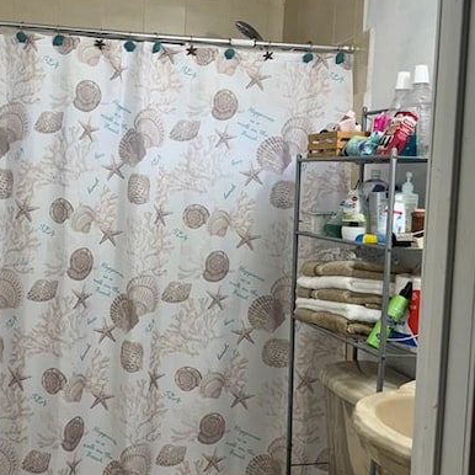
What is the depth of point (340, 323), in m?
2.109
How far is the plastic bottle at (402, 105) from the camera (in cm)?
212.3
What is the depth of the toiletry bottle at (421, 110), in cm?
204.9
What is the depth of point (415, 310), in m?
1.890
